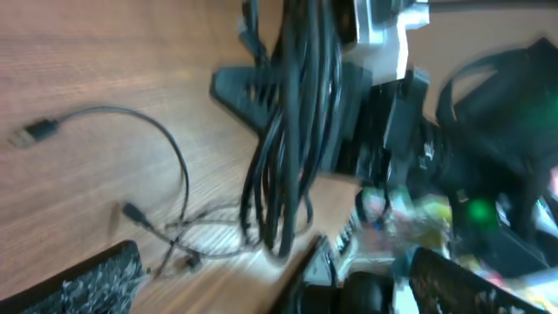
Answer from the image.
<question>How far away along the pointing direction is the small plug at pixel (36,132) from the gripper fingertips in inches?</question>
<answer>It's 5.7 inches.</answer>
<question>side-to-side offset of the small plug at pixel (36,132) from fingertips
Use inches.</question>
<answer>Just about 7.8 inches to the left.</answer>
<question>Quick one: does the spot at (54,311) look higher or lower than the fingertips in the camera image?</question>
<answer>In the camera image, the spot at (54,311) appears lower than the fingertips.</answer>
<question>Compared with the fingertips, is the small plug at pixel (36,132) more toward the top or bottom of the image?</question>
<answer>The small plug at pixel (36,132) is nearer the top of the image than the fingertips.</answer>
